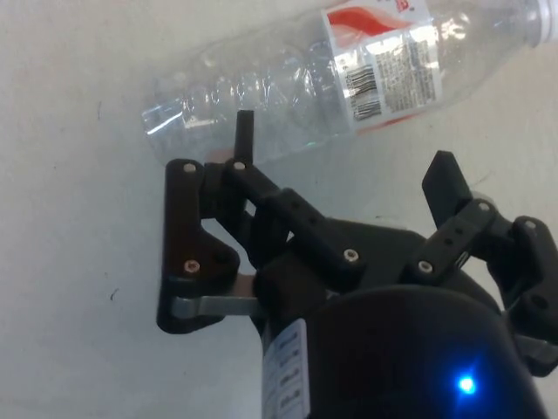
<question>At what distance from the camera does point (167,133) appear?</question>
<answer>27.6cm</answer>
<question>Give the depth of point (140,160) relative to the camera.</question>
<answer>35.5cm</answer>
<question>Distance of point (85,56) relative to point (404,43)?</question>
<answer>18.0cm</answer>
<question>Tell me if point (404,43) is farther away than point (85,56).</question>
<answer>No</answer>
